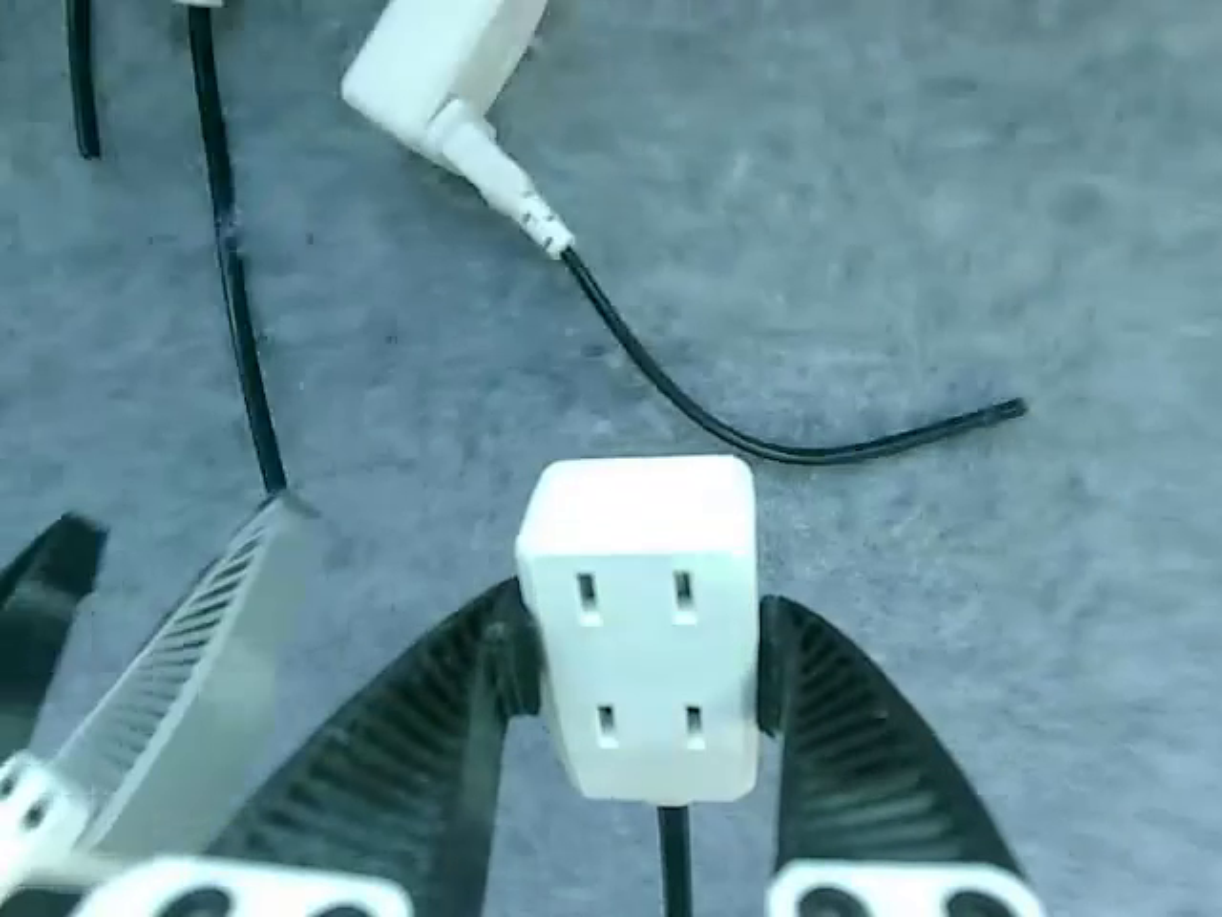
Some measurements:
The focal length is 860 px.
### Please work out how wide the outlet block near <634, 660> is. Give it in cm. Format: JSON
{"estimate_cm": 3.0}

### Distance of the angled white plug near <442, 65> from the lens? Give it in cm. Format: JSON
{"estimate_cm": 19.5}

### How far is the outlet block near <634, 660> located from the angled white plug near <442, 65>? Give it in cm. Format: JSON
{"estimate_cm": 14.6}

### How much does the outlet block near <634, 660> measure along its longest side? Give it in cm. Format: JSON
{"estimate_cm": 5.3}

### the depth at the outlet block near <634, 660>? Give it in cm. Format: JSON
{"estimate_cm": 12.0}

